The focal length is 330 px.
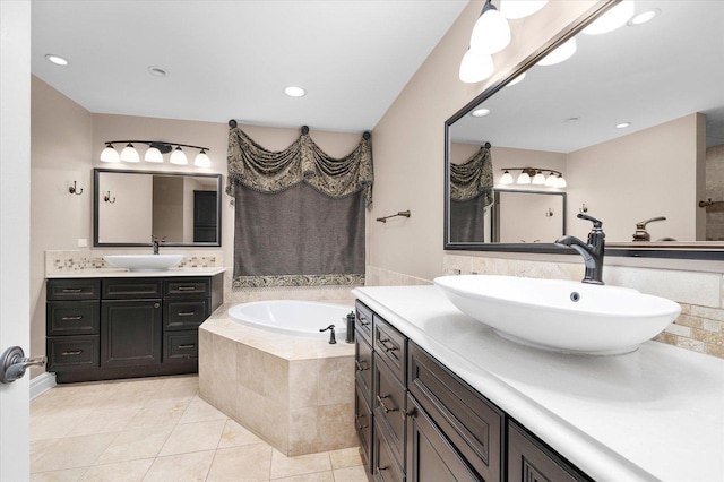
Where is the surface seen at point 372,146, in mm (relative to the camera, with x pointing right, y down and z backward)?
(122, -1072, -3730)

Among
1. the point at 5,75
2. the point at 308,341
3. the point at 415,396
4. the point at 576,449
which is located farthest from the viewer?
the point at 308,341

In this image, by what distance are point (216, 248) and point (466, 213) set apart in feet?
9.06

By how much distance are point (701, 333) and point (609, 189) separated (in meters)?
0.47

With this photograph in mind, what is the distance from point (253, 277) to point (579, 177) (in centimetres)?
315

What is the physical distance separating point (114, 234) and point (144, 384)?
1.52 meters

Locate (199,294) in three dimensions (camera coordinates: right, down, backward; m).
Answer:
(-1.48, 0.49, -3.00)

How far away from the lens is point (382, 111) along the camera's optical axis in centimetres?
322

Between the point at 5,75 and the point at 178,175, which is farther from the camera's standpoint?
the point at 178,175

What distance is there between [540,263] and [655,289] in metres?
0.44

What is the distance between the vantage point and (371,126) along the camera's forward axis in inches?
143

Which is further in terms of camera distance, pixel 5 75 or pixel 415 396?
pixel 415 396

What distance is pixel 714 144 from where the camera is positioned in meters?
0.80

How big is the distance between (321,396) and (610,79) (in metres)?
1.96

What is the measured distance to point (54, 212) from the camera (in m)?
2.81

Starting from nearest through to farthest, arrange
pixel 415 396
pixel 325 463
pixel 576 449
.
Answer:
pixel 576 449 → pixel 415 396 → pixel 325 463

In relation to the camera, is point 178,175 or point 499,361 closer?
point 499,361

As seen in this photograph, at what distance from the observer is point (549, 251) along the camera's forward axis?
4.21 ft

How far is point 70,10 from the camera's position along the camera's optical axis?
1.85 meters

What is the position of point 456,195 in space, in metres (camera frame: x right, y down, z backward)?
(0.54, -0.26, -1.88)

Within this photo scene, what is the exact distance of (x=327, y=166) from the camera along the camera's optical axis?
3.69 m

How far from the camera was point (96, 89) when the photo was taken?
279 centimetres

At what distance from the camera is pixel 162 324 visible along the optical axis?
2.91m
